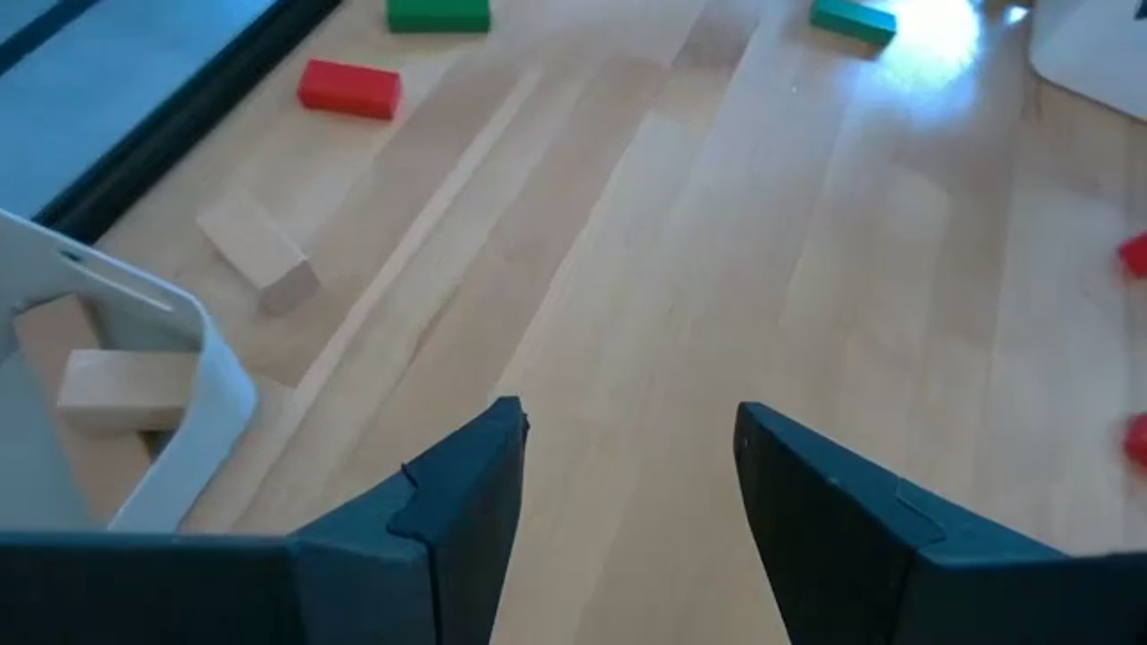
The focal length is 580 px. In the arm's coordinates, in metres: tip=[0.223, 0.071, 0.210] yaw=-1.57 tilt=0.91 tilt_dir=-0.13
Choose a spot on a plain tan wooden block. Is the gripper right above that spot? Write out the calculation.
Plain tan wooden block: pixel (248, 239)
Going straight down, the gripper lands at: (531, 587)
Error right in the image: about -0.165 m
Error up in the image: about 0.164 m
Image right, in the arm's axes = (cos(yaw), sin(yaw)) = (cos(-1.57), sin(-1.57)) = (0.001, -1.000)
Image up, in the arm's axes = (-sin(yaw), cos(yaw)) = (1.000, 0.001)
Move = error right * image right + error up * image up = -0.165 * (0.001, -1.000) + 0.164 * (1.000, 0.001) = (0.164, 0.165) m
Goal = tip + move = (0.223, 0.071) + (0.164, 0.165) = (0.387, 0.236) m
Distance to move = sqrt(0.164^2 + 0.165^2) = 0.233 m
Lined up (within 0.02 m)? 0.233 >= 0.02, so no
